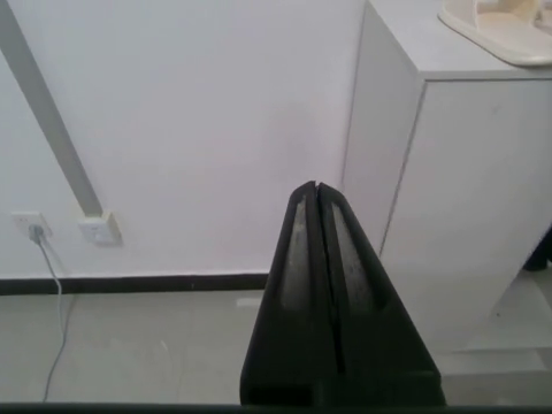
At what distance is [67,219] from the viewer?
0.843m

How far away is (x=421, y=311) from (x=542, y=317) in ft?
1.277

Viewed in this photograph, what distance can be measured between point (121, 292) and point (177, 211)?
353 millimetres

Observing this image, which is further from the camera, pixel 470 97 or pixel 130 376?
pixel 130 376

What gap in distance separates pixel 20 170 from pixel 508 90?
0.828 meters

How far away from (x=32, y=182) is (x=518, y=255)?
0.887 meters

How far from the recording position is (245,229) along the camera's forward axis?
0.874 meters

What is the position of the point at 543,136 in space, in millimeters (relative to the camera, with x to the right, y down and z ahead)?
(284, -75, 393)

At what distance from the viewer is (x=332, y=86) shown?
635 millimetres

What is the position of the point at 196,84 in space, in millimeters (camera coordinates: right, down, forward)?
(-133, -204, 634)

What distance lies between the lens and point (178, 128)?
688 mm

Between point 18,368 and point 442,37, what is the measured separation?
1.088 meters

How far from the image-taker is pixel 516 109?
368 millimetres

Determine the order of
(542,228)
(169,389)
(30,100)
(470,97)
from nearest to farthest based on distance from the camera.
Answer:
(470,97) < (542,228) < (30,100) < (169,389)

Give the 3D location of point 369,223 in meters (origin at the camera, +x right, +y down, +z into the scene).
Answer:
(0.139, 0.025, 0.556)

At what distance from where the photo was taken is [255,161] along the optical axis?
739 millimetres

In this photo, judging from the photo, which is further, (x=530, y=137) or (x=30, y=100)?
(x=30, y=100)

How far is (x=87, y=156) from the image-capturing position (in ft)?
2.391

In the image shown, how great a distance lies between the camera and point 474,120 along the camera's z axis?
37.3cm

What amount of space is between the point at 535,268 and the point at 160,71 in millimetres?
725

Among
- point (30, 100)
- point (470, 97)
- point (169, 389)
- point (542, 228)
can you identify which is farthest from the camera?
point (169, 389)

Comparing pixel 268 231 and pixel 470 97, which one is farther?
pixel 268 231

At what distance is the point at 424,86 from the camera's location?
347 millimetres
